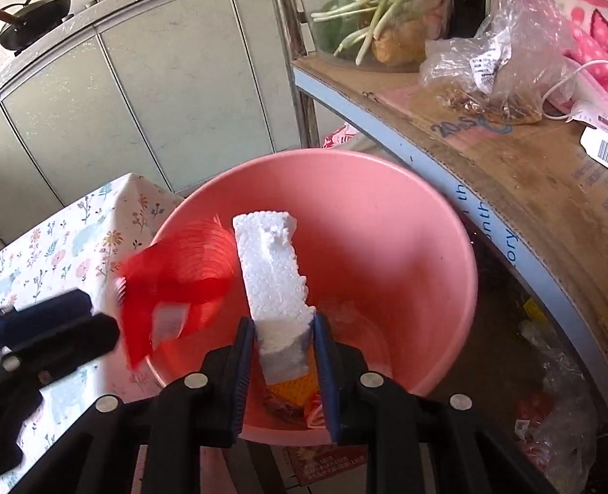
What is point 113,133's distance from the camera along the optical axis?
0.742 meters

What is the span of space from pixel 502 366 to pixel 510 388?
0.126 feet

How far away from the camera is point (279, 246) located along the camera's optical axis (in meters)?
0.145

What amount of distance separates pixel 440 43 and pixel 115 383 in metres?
0.353

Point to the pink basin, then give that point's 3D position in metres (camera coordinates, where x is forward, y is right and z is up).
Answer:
(403, 238), at (0.246, 0.085, 0.008)

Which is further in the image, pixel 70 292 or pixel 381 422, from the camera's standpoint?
pixel 70 292

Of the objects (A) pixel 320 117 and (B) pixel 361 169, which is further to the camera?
(A) pixel 320 117

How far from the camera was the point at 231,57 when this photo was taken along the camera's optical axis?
29.20 inches

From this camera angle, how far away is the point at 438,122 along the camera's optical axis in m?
0.212

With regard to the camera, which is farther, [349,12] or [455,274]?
[349,12]

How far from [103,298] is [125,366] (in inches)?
2.22

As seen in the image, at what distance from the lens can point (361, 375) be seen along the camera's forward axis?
8.0 cm

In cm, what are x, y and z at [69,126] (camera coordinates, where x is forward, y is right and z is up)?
(65.3, -71.0, 37.5)

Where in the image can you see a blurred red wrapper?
[174,281]

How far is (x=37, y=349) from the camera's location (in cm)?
6.9

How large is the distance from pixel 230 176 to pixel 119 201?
0.124 meters

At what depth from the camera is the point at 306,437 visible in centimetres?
11.5

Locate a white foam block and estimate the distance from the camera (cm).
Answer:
(272, 267), 13.8 cm

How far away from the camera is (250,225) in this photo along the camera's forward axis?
0.498ft

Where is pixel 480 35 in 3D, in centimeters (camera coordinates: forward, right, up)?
(16.3, 14.6, 16.8)
